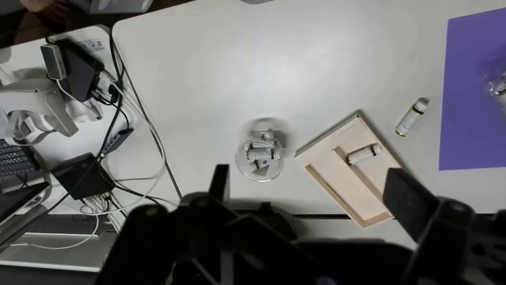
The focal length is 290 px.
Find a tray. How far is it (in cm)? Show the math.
Position in the image: (326, 141)
Endpoints: (330, 195), (390, 148)
Span in the image = √((390 - 330)² + (195 - 148)²) = 76 px
Actual span ≈ 19.2 cm
Distance from the camera = focal length · actual span / span in the image = 290 · 19.2 / 76 = 73.3 cm
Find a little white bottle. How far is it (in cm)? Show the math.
Position in the image: (412, 117)
Endpoints: (398, 134), (424, 102)
Span in the image = √((424 - 398)² + (134 - 102)²) = 41 px
Actual span ≈ 8.3 cm
Distance from the camera = focal length · actual span / span in the image = 290 · 8.3 / 41 = 58.7 cm
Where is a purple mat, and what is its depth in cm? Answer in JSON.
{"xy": [468, 122], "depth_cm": 60.1}
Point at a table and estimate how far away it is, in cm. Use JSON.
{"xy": [213, 87], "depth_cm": 68.8}
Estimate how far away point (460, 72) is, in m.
0.556
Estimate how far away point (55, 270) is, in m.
1.114
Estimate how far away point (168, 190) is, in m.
0.904
